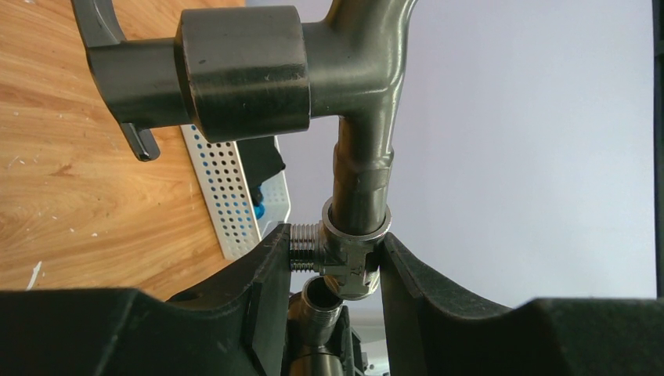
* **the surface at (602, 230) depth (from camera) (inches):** 31.0
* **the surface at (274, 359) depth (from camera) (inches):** 3.9
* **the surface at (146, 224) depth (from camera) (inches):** 16.7
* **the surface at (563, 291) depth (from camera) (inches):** 31.9
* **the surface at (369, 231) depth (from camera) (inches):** 4.8
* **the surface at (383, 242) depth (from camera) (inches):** 4.8
